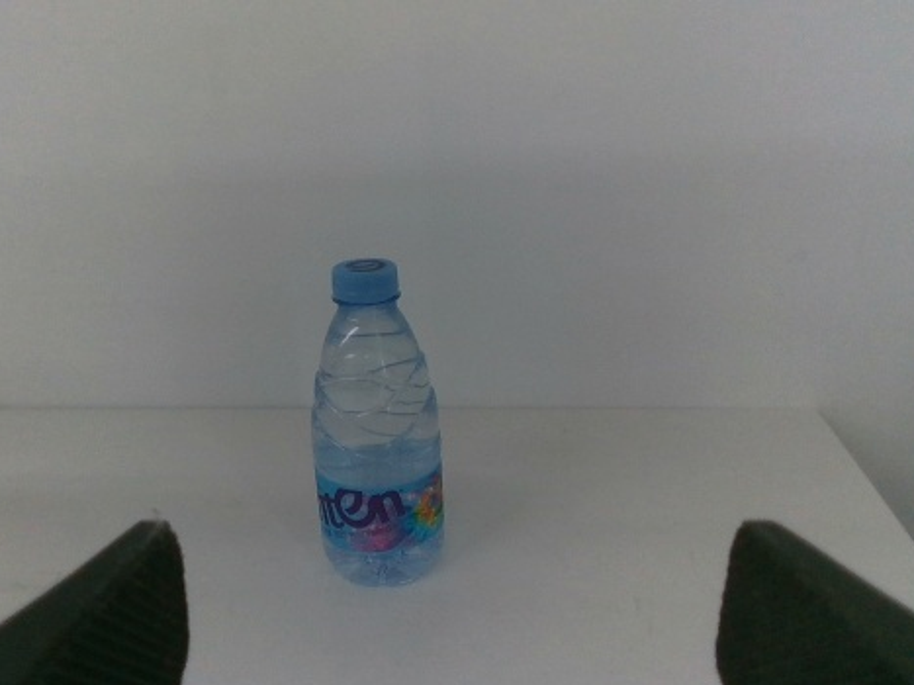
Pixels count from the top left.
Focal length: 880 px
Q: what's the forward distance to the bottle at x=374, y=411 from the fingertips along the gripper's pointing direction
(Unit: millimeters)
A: 289
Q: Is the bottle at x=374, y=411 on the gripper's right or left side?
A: left
